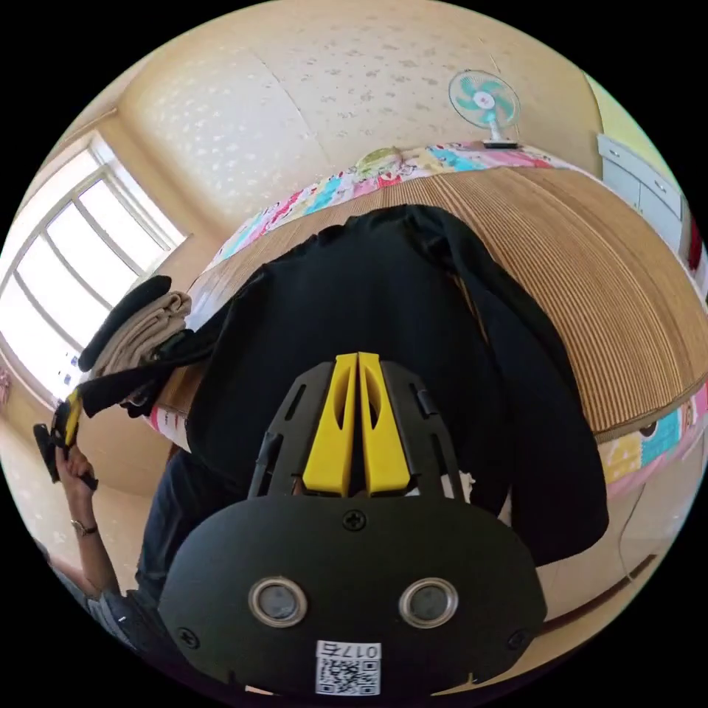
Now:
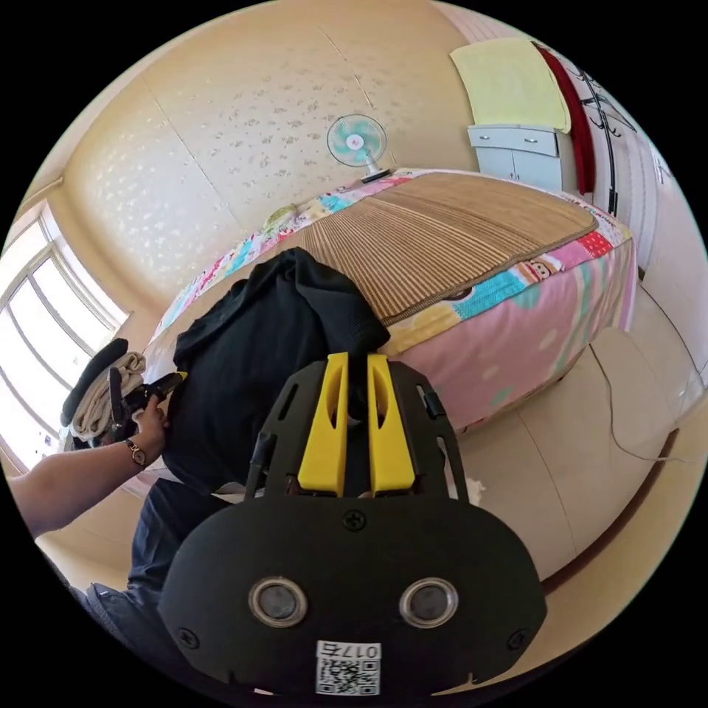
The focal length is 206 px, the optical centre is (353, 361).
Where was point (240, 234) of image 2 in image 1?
[327, 168]
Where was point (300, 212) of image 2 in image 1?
[405, 158]
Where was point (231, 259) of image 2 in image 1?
[313, 194]
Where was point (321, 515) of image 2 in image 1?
on the gripper
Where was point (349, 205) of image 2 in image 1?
[479, 169]
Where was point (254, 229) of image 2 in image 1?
[343, 166]
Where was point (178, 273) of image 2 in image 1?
[248, 200]
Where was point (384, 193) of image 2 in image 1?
[527, 172]
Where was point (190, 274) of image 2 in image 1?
[262, 203]
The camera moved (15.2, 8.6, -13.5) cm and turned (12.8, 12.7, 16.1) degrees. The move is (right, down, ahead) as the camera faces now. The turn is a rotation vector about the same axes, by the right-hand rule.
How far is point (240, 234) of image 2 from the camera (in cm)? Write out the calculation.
Same point in image 1: (327, 168)
Lens distortion: too large to triangulate
Depth ≈ 133.4 cm
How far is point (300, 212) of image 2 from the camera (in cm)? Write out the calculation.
Same point in image 1: (405, 158)
Lens distortion: too large to triangulate
Depth ≈ 116.1 cm
